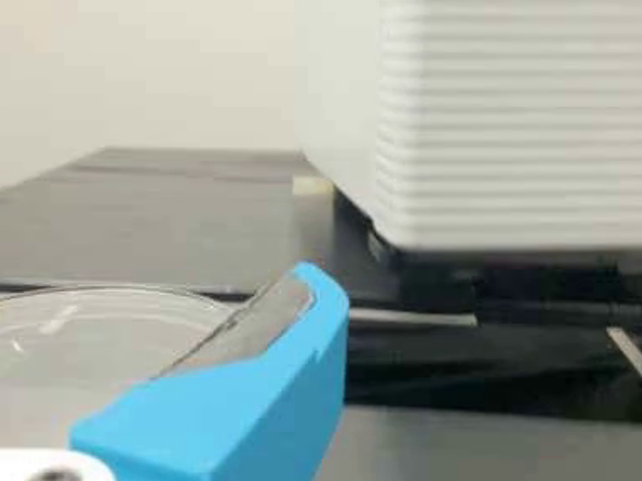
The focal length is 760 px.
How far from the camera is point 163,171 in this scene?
840 millimetres

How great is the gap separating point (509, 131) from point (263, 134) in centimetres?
77.2

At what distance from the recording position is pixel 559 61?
33.2 centimetres

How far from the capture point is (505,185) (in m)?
0.348

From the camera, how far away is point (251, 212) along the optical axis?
644mm

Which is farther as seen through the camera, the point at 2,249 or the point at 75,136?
the point at 75,136

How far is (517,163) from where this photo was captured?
0.345m

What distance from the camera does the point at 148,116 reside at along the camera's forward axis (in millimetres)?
1089

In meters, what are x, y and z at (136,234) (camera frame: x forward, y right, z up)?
(0.566, -0.138, 0.004)

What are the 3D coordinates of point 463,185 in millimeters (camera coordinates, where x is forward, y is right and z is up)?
(347, 64, 25)

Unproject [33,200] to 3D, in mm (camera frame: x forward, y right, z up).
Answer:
(676, -258, 36)

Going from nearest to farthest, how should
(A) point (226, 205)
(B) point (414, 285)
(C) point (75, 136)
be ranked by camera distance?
(B) point (414, 285)
(A) point (226, 205)
(C) point (75, 136)

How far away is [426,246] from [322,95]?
22.9 centimetres

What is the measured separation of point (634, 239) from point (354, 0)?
18.9 centimetres

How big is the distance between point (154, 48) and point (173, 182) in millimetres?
360

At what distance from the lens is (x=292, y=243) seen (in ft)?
1.789

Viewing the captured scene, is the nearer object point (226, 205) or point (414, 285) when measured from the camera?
point (414, 285)

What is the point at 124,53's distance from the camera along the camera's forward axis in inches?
41.98

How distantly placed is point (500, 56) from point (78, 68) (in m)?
0.874

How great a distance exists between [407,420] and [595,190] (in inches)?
5.65

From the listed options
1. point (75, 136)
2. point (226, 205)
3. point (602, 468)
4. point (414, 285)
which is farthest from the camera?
point (75, 136)

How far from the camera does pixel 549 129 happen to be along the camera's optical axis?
341 millimetres

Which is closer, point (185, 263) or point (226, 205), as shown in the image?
point (185, 263)
